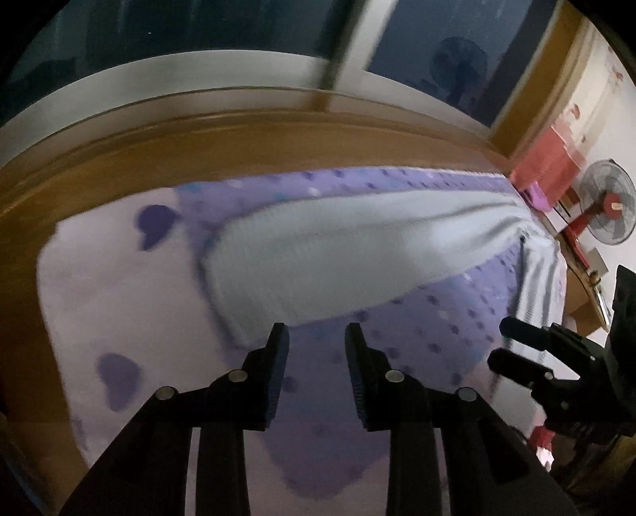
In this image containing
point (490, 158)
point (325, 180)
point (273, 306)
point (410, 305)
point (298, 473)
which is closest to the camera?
point (298, 473)

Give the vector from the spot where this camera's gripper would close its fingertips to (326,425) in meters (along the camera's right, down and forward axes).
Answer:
(0.006, 0.067, 0.003)

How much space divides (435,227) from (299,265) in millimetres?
199

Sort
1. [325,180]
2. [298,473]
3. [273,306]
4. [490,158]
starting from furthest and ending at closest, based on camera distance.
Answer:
[490,158]
[325,180]
[273,306]
[298,473]

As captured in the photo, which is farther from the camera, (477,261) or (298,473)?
(477,261)

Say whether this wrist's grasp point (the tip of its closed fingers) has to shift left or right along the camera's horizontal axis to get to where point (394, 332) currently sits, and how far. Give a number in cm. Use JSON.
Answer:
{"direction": "right", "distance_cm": 6.3}

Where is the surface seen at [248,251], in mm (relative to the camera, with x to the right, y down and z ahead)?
(-54, -13, 186)

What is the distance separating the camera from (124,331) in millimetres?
122

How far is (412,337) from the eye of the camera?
0.191 m

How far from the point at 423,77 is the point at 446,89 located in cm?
9.5

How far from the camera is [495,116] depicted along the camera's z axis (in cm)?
51.6

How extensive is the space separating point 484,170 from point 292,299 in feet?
2.238

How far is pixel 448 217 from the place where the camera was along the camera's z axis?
0.312 meters

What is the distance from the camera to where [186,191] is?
184mm

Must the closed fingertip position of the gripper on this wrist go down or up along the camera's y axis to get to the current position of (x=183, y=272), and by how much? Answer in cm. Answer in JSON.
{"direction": "up", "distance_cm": 3.2}

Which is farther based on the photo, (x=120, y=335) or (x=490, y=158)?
(x=490, y=158)

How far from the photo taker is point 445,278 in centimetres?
24.4

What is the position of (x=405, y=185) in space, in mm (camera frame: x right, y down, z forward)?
(125, -117, 318)

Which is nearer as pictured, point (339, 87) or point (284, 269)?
point (284, 269)

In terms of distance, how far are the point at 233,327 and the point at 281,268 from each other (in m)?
0.060

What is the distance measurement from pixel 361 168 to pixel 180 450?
322mm

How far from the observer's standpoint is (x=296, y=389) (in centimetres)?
14.3

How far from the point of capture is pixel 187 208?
0.583 ft

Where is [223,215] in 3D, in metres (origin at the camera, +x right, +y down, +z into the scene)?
(-0.079, -0.044, 0.192)

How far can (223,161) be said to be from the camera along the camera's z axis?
0.194m

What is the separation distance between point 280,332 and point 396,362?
11.1 cm

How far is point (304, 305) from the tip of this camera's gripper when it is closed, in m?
0.049
